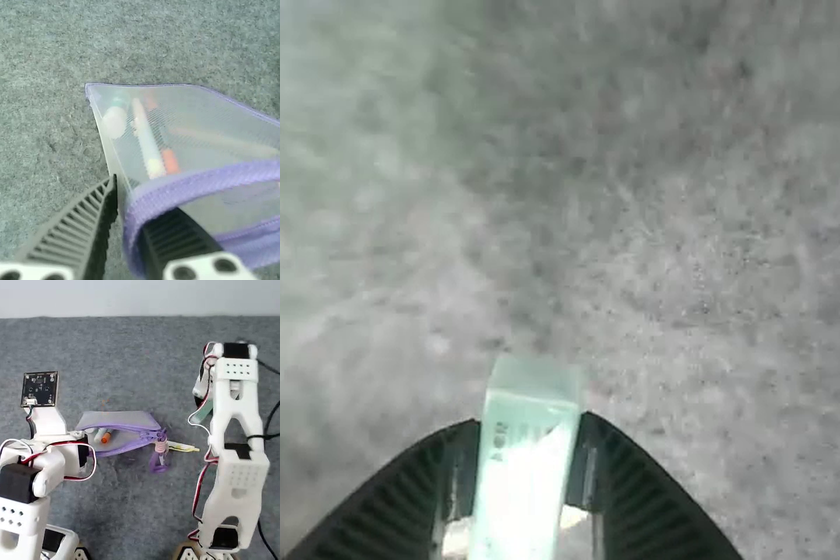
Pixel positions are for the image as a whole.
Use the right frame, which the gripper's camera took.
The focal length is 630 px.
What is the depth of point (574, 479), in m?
0.121
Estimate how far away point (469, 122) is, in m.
0.151
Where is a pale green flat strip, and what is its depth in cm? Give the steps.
Pixel: (518, 520)
Edge pixels: (473, 503), (561, 519)
Apparent size = √((561 - 473)² + (519 - 503)²) = 89 px
Physical size ≈ 1.7 cm
Distance from the camera = focal length · physical size / apparent size = 630 · 1.7 / 89 = 12.0 cm
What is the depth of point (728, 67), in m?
0.144
